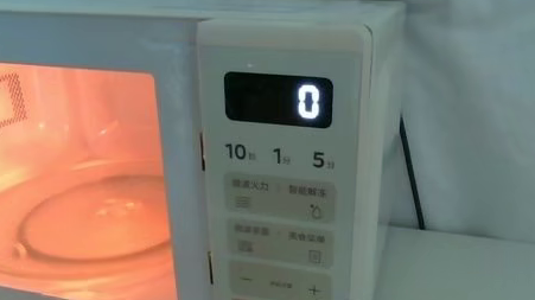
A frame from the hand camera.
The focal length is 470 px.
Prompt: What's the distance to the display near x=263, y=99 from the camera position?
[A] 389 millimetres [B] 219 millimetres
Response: B

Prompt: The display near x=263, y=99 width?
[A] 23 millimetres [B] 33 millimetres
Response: A

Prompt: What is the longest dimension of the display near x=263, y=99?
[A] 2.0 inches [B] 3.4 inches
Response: A

